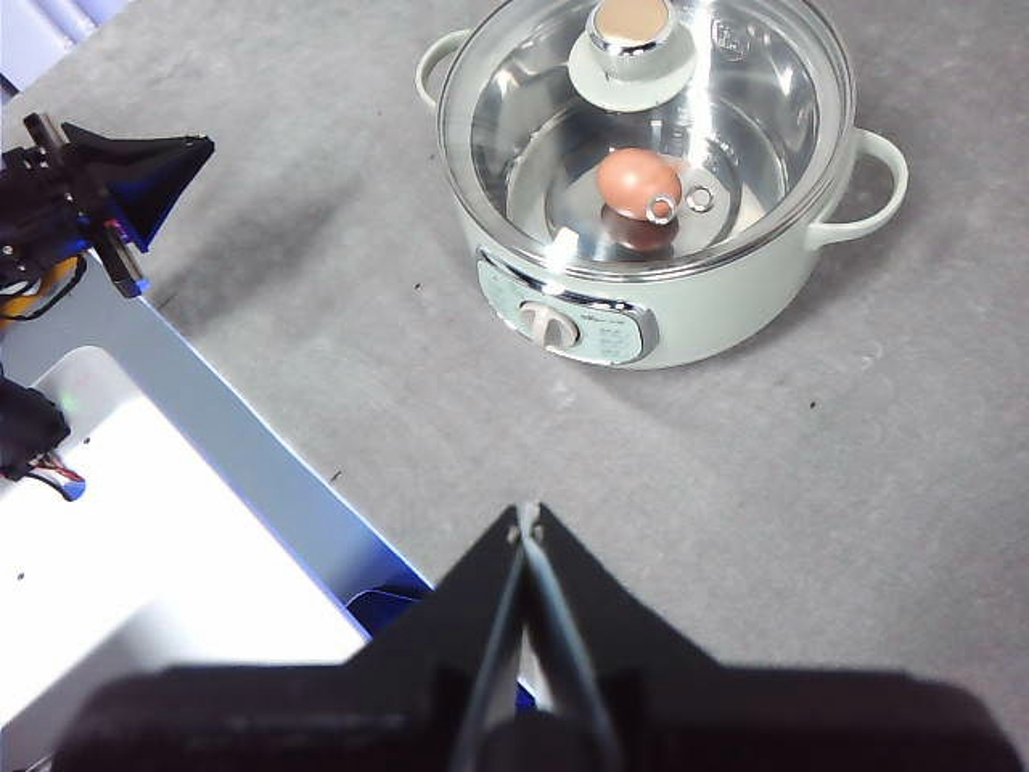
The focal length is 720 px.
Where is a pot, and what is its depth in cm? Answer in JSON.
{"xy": [733, 89], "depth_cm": 47.8}
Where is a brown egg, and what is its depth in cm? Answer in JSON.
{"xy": [637, 180], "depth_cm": 46.0}
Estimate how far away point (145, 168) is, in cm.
46.3
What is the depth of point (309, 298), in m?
0.57
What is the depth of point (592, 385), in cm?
51.0
